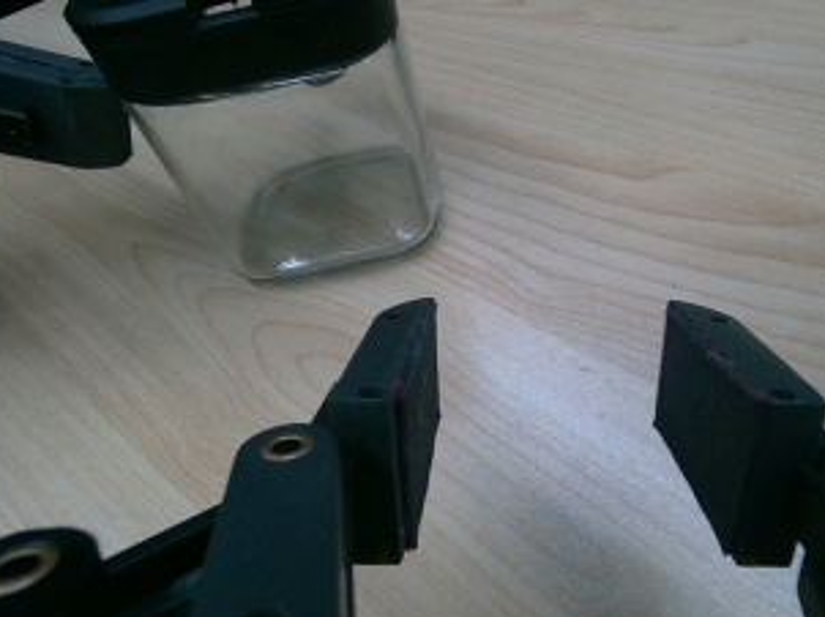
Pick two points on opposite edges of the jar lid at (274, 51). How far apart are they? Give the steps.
Actual size ~ 6.2 cm
Edge pixels: (88, 51), (375, 51)
Size in pixels = 375 - 88 = 287 px
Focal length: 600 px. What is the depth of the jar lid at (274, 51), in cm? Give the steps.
Distance = focal length * actual size / size in pixels = 600 * 6.2 / 287 = 13.0 cm
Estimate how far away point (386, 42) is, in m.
0.145
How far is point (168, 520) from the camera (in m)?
0.143
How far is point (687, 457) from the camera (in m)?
0.090
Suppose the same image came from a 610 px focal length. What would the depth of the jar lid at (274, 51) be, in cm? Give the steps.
Distance = focal length * actual size / size in pixels = 610 * 6.2 / 287 = 13.2 cm
